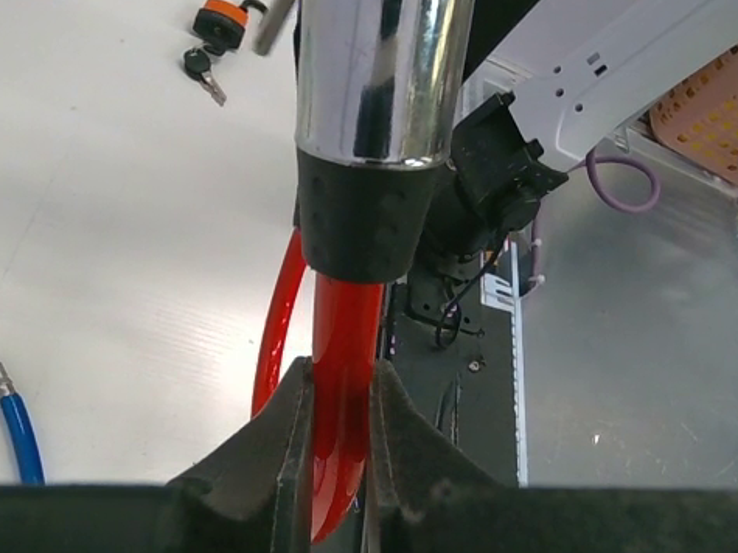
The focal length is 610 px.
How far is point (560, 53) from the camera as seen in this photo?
778 millimetres

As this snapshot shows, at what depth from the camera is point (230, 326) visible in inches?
17.53

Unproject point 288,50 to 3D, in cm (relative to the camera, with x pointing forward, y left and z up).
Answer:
(62.2, 8.3, 23.1)

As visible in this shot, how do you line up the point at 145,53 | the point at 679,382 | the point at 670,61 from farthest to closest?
the point at 679,382 → the point at 145,53 → the point at 670,61

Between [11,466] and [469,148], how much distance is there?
15.04 inches

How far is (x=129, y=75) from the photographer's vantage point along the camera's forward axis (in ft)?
1.708

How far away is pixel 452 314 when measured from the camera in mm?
523

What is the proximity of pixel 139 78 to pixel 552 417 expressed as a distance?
1.528ft

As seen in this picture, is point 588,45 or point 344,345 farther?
point 588,45

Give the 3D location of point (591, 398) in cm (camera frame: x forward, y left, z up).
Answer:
(55.8, -20.5, -11.3)

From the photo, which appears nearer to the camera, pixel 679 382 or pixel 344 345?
pixel 344 345

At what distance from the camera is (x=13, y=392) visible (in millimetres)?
355

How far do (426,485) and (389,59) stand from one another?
55 millimetres

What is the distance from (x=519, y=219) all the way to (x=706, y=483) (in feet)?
1.061

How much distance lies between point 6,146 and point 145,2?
21.8 centimetres

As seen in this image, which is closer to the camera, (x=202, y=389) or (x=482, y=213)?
(x=202, y=389)

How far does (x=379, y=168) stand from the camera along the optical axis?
0.086 meters

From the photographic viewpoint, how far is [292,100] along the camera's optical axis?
58.8cm

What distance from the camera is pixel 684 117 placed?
0.797 metres

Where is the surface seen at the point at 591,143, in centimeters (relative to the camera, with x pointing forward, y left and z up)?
(43.8, -15.9, 9.5)

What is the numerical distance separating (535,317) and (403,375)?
166mm

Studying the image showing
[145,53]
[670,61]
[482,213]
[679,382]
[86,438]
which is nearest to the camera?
[86,438]

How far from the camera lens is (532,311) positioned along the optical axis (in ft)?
1.907
